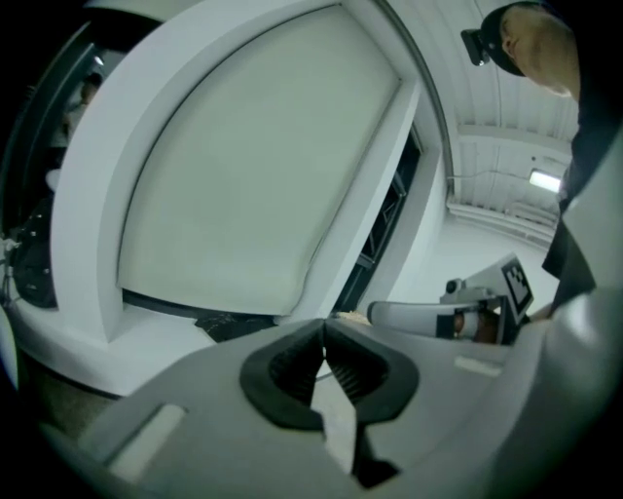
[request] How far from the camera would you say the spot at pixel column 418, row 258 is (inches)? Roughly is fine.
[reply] 55in
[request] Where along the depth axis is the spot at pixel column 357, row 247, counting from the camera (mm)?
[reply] 636mm
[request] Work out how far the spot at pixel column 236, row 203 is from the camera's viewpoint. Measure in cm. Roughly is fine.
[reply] 42cm
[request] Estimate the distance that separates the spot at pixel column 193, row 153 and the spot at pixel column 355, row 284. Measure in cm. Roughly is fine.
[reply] 141cm
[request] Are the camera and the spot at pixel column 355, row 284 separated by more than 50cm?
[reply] yes
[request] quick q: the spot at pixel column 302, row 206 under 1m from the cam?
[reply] yes
